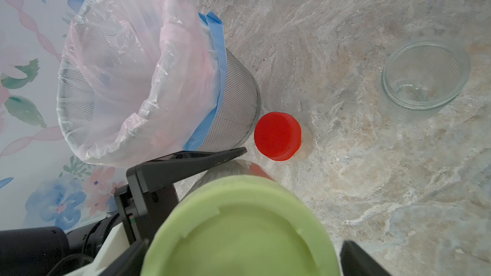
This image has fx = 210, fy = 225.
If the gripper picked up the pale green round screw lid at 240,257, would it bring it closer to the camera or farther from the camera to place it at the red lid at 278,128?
farther
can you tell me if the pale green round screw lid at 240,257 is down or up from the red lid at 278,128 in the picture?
down
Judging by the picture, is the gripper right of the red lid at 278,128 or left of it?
left
